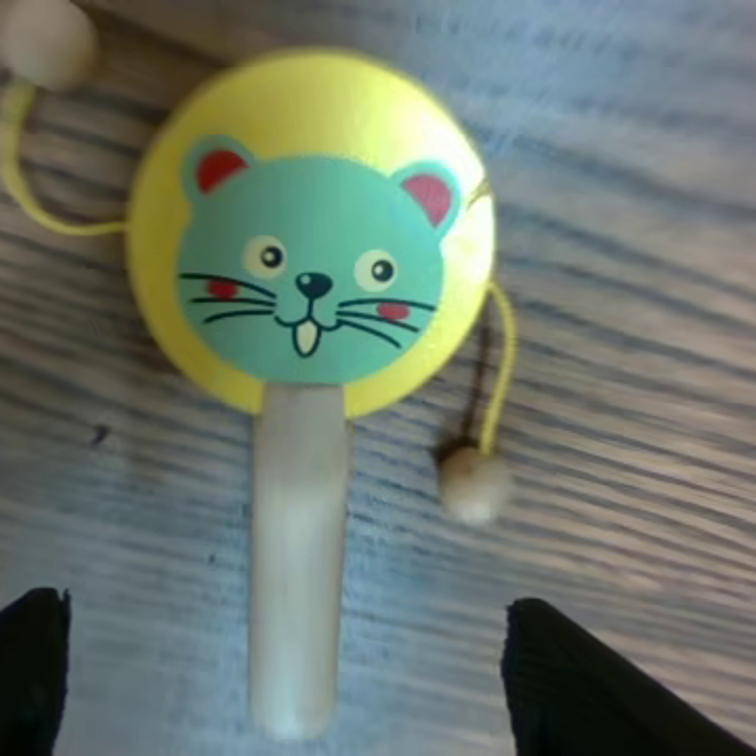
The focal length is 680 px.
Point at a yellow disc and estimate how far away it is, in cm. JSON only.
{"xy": [313, 202], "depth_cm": 9.2}
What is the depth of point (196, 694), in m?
0.131
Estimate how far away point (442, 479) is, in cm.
11.0
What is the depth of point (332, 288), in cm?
9.5
